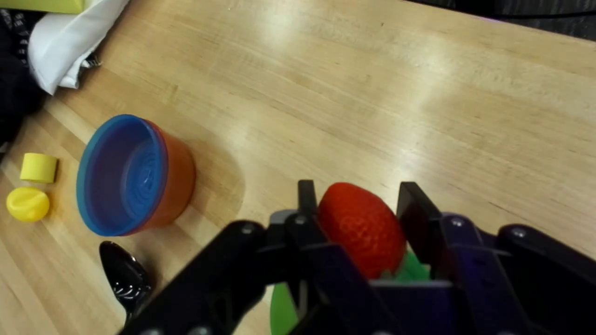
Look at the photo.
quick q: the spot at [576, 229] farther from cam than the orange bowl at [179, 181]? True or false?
False.
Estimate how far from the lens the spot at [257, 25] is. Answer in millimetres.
360 mm.
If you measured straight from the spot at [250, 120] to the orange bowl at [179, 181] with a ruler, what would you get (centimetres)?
9.1 cm.
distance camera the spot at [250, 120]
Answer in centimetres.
34.3 cm.
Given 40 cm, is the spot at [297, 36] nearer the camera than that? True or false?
True.
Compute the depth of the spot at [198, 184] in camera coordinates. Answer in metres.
0.359 m.
